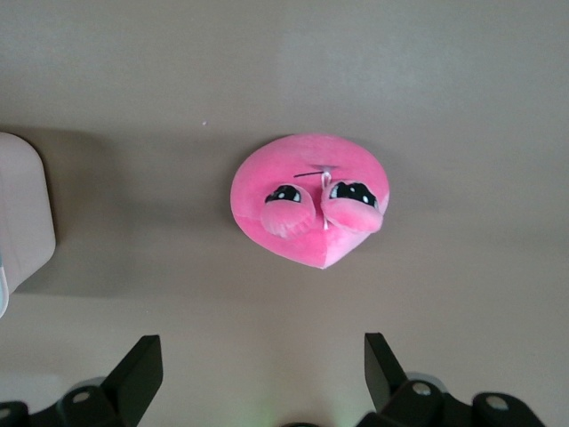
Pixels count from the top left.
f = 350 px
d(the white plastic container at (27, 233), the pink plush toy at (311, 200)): 36.5 centimetres
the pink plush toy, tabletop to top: 19.3 centimetres
